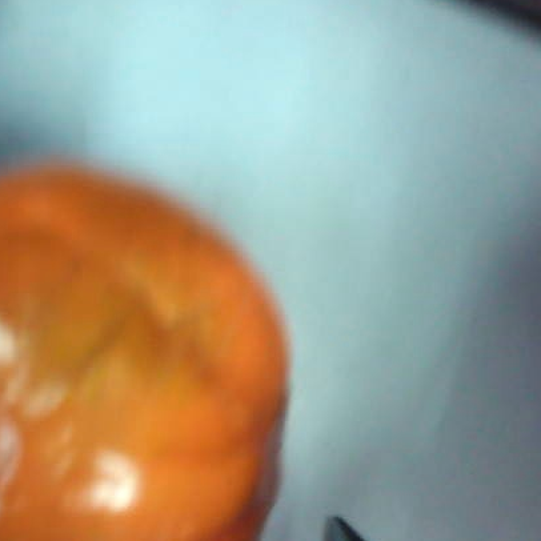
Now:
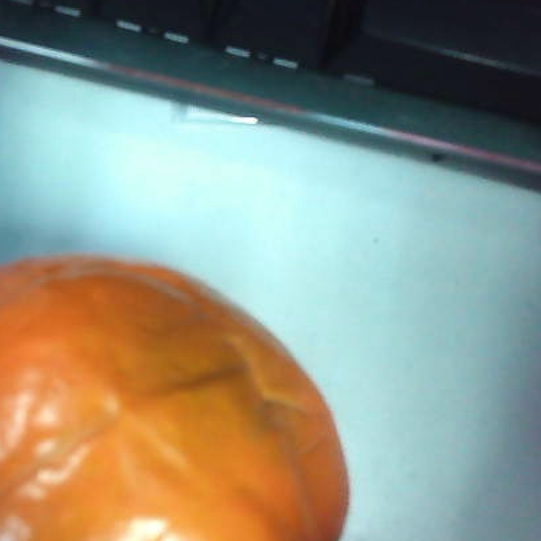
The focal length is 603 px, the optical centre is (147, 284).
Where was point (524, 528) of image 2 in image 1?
[481, 379]
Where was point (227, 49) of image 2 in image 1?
out of view
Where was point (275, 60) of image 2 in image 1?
out of view
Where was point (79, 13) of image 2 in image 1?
out of view
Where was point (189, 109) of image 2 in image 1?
out of view
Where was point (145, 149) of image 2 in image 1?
out of view
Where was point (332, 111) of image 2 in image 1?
out of view
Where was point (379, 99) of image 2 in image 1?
out of view
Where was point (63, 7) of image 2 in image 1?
out of view
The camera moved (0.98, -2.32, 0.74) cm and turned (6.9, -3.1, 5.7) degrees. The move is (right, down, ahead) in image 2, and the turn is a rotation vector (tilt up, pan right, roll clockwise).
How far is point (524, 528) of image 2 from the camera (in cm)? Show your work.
Match in image 1: (481, 379)
Lens distortion: small
Without the rotation = (481, 379) rotated by (-6.9, 3.1, -5.7) degrees = (546, 422)
Shift in y = 422 − 528 = -106 px
Pixels from centre = 422 − 284 = 138 px
Depth = (focal length × move down − pixels from centre × move ahead) / shift = (603 × (-2.32) − 138 × 0.74) / (-106) = (-1398.96 − 102.12) / (-106) = -1501.08 / (-106) = 14.2 cm
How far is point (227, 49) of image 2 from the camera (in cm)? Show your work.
Match in image 1: out of view, so can't triangulate
Depth by eye ≈ 12.8 cm
